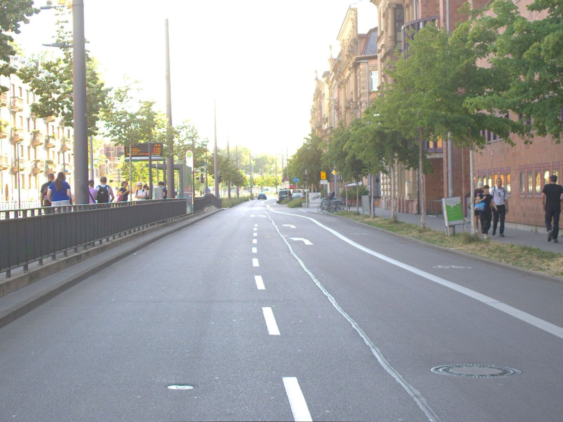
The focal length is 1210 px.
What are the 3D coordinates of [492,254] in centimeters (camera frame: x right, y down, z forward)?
(497, 102, 2855)

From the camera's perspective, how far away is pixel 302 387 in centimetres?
970

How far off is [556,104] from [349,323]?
1041 cm

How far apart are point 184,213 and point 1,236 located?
37.1 metres

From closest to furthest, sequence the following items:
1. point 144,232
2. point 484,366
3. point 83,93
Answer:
point 484,366
point 83,93
point 144,232

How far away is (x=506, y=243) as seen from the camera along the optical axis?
32.0 metres

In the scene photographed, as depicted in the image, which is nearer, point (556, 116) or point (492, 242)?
point (556, 116)

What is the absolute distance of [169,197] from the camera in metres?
48.5

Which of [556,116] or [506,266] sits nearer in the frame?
[556,116]

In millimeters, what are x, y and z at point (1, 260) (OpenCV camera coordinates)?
(-3699, 649, 15908)

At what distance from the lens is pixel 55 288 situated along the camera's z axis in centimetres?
1781

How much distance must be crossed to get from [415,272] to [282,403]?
48.4 ft

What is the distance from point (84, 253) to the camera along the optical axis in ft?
79.5

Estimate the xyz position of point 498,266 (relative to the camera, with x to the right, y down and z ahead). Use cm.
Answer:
(466, 117, 2594)

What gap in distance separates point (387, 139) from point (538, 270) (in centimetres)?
2943

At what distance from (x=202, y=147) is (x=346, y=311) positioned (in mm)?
59588

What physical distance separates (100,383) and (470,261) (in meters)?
18.3

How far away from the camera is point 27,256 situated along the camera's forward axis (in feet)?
58.4

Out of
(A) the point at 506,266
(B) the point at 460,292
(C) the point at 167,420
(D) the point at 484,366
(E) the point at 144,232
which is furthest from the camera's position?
(E) the point at 144,232

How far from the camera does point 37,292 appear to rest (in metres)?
17.1

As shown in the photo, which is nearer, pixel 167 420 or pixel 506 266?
pixel 167 420

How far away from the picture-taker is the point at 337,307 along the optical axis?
16.3 meters

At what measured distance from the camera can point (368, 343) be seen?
12.5 meters
